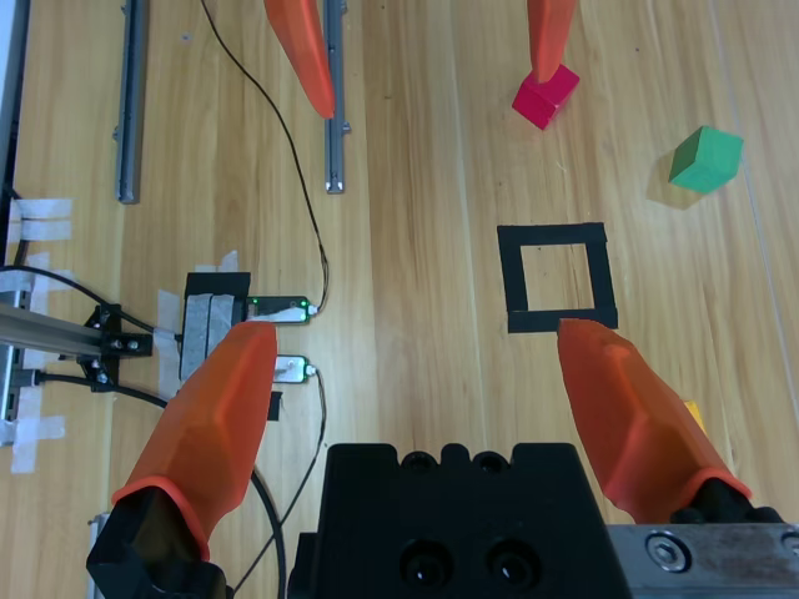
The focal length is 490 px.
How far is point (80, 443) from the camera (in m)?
0.40
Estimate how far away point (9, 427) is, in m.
0.40
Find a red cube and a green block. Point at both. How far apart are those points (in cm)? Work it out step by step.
Red cube: at (539, 100), depth ≈ 45.1 cm
Green block: at (705, 161), depth ≈ 43.7 cm
Difference across the image ≈ 15.8 cm
Depth difference = 45.1 - 43.7 = 1.4 cm
Total distance = √(difference across the image² + depth difference²) = √(15.8² + 1.4²) = 15.9 cm
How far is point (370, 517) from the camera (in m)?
0.07
